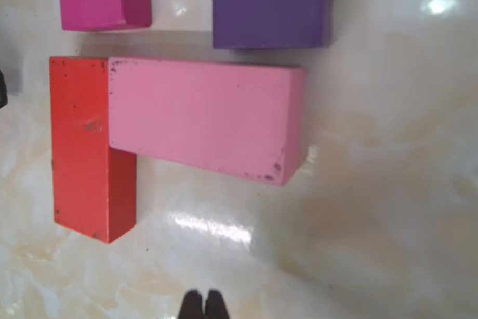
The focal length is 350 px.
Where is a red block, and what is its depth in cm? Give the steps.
Pixel: (93, 169)
Opposite edges: (91, 58), (96, 238)
Apparent size = √((96 - 91)² + (238 - 58)²) = 180 px
True size ≈ 6.1 cm
Depth = focal length · true size / apparent size = 350 · 6.1 / 180 = 11.9 cm
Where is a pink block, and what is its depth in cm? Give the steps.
Pixel: (208, 115)
Opposite edges: (200, 167), (207, 63)
Apparent size = √((207 - 200)² + (167 - 63)²) = 104 px
True size ≈ 2.9 cm
Depth = focal length · true size / apparent size = 350 · 2.9 / 104 = 9.8 cm
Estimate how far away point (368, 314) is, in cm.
10.0
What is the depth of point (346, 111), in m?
0.097
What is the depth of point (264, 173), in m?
0.094
